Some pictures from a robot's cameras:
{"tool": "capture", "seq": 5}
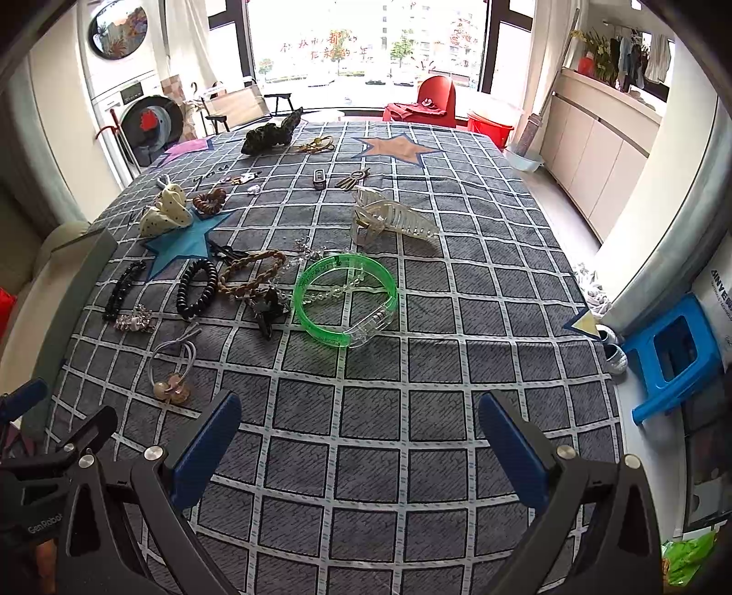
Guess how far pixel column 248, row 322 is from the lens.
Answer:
20.8 centimeters.
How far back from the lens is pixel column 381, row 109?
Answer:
165.8 centimeters.
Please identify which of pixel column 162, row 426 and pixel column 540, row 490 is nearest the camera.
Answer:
Pixel column 540, row 490.
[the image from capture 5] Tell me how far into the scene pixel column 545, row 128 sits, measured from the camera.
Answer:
130.8 centimeters.
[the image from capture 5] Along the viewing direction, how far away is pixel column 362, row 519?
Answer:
13.0 centimeters.
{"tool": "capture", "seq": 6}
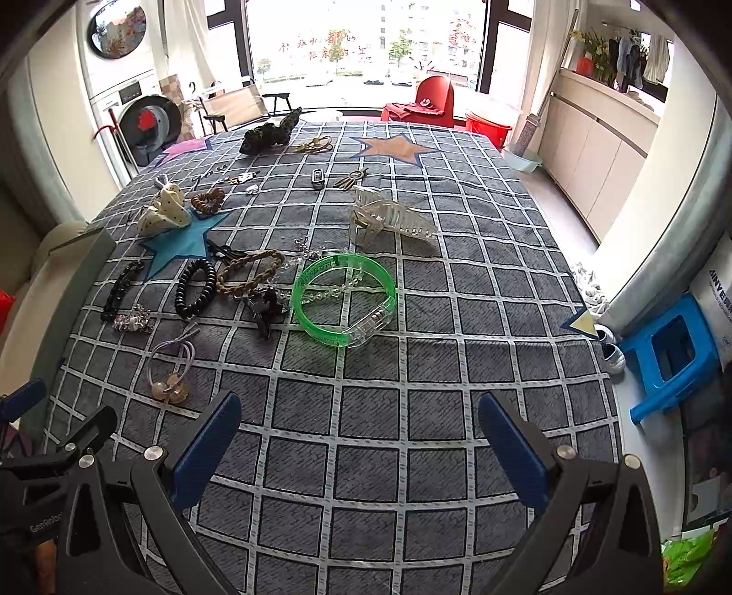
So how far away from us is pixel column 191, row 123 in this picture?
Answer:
134.3 centimeters.
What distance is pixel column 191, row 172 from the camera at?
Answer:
38.7 centimeters.
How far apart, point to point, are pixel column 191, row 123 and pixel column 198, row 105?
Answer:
13.9 centimeters.
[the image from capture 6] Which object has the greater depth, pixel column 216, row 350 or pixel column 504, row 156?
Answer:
Pixel column 504, row 156.
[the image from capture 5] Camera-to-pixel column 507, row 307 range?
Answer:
21.1 centimeters.
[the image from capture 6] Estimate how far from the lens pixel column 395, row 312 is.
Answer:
21.1 centimeters.
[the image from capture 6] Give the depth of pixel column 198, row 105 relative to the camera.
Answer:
126.0 centimeters.
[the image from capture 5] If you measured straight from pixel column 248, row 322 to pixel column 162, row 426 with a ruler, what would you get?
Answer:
10.7 centimeters.
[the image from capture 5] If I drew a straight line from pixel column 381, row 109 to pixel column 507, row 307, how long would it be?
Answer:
206.9 centimeters.
